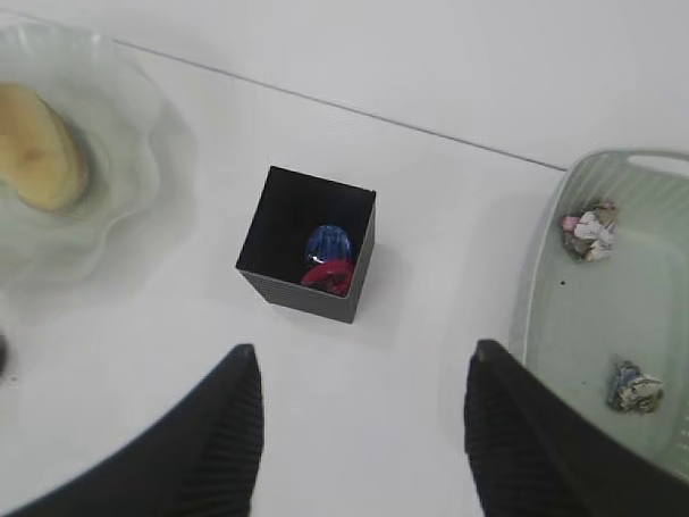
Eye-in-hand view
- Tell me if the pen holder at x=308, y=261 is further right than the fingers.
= no
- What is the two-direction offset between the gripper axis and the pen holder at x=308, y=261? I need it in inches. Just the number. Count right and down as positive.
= [-1.4, 4.9]
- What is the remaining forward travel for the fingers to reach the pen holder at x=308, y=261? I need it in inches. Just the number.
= 11.6
